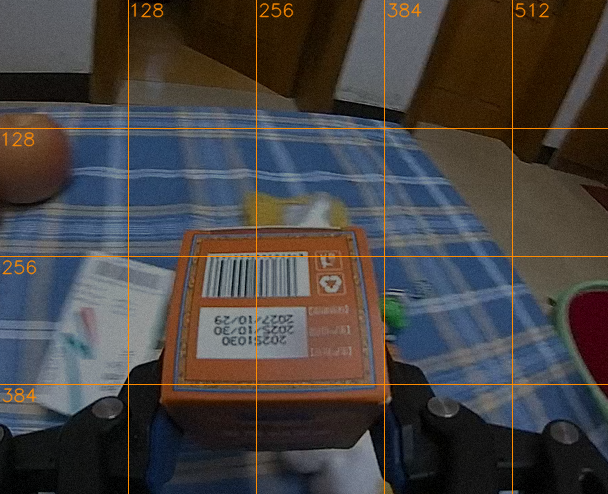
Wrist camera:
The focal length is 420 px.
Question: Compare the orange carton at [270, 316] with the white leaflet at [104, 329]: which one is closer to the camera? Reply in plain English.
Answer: Should be the orange carton.

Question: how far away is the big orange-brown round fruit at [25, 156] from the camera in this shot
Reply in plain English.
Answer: Looks like 23.1 cm.

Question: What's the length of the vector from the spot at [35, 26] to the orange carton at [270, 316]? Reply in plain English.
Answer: About 163.8 cm.

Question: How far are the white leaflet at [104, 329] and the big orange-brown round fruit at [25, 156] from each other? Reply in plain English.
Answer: It comes to 14.3 cm.

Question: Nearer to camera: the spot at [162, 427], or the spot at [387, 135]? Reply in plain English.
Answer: The spot at [162, 427] is closest.

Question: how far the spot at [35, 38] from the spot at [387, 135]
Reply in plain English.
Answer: Approximately 143.4 cm.

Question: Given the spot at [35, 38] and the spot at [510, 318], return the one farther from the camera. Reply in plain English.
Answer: It would be the spot at [35, 38].

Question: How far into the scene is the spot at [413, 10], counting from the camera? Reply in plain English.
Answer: 143.1 cm or so.

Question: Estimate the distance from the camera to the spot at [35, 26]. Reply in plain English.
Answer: About 113.2 cm from the camera.

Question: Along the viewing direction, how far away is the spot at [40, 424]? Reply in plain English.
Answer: Approximately 16.4 cm.

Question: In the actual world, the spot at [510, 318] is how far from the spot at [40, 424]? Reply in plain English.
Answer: About 33.2 cm, straight-line.

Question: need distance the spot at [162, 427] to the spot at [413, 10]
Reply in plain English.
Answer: My estimate is 173.1 cm.

